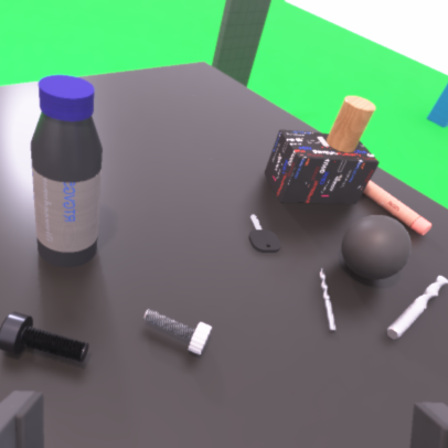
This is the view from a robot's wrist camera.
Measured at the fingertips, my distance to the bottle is 18.9cm.
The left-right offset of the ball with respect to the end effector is 13.0cm right.
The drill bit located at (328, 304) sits 23.1cm from the gripper's fingertips.
